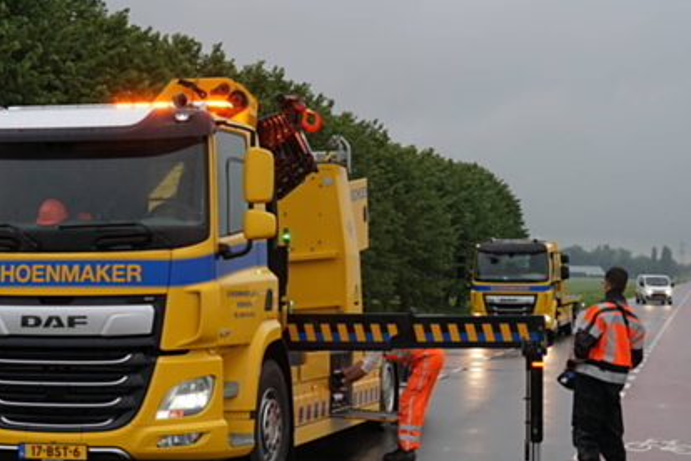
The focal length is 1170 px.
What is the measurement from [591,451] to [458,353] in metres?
19.7

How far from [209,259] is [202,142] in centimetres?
93

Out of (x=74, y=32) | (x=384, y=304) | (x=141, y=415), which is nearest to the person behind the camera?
(x=141, y=415)

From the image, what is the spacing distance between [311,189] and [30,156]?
4300 millimetres

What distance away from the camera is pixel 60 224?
8776 millimetres

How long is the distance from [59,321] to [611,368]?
14.0 ft

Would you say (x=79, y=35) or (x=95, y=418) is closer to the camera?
(x=95, y=418)

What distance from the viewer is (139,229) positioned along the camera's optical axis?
8681mm

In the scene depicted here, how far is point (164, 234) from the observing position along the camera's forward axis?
868cm

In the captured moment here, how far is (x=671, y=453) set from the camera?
41.5 feet

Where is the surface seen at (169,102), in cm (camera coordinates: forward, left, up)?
(990, 149, 108)

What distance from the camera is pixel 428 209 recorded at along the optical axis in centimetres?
5004

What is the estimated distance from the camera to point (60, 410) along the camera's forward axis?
28.6ft

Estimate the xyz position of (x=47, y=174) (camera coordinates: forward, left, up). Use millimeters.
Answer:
(9007, 2299, 432)

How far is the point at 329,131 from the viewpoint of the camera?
4088cm

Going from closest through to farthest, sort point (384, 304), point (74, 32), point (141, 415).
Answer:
1. point (141, 415)
2. point (74, 32)
3. point (384, 304)

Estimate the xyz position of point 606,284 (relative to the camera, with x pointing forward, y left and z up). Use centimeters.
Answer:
(964, -214, -45)

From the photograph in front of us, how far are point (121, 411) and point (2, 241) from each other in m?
1.57

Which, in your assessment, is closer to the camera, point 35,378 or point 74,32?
point 35,378

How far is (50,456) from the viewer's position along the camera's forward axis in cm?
871

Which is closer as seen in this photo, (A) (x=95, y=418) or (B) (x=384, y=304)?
(A) (x=95, y=418)

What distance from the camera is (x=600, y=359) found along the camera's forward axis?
361 inches

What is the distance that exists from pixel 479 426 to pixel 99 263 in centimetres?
736
